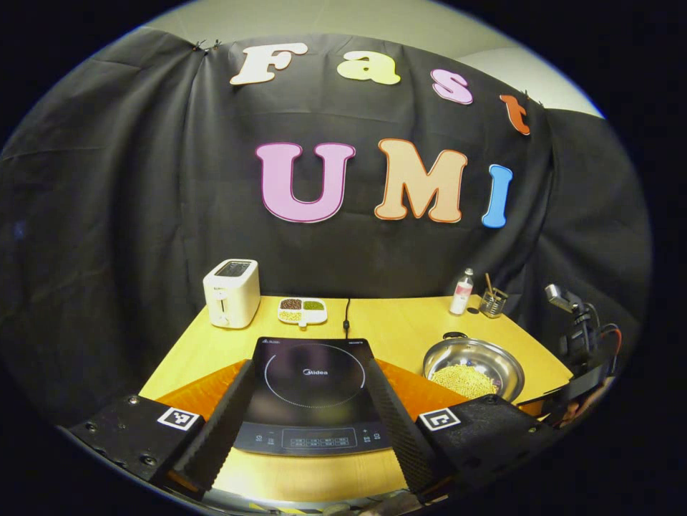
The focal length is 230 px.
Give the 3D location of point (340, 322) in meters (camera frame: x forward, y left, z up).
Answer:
(0.647, 0.004, -0.215)

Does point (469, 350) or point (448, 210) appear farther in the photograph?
point (448, 210)

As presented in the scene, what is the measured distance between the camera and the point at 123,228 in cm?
44.4

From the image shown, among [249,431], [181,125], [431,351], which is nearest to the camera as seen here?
[249,431]

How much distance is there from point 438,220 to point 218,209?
74.8 cm

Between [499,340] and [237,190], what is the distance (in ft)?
3.426

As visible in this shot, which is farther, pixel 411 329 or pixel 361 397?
pixel 411 329

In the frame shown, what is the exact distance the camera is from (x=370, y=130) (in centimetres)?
62.6

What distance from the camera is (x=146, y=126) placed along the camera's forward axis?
15.93 inches

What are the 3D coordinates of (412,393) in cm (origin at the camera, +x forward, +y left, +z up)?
(10.1, -4.1, -8.2)

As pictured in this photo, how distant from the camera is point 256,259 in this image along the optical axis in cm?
72.7

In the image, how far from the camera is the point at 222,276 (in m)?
0.528

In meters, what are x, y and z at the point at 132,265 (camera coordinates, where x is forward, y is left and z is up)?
(0.488, 0.658, -0.021)

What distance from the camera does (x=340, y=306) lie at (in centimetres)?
74.9

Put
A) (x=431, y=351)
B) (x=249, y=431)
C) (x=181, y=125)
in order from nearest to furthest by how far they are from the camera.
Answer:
(x=249, y=431) < (x=431, y=351) < (x=181, y=125)

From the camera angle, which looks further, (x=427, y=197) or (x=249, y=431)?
(x=427, y=197)

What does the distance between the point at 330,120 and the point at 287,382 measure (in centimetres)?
80.1

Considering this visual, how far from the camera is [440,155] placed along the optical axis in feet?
2.178

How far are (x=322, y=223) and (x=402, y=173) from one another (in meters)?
0.320

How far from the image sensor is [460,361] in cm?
46.7

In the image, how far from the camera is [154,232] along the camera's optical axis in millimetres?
556

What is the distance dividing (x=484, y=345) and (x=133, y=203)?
1108mm

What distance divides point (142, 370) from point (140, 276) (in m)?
0.398
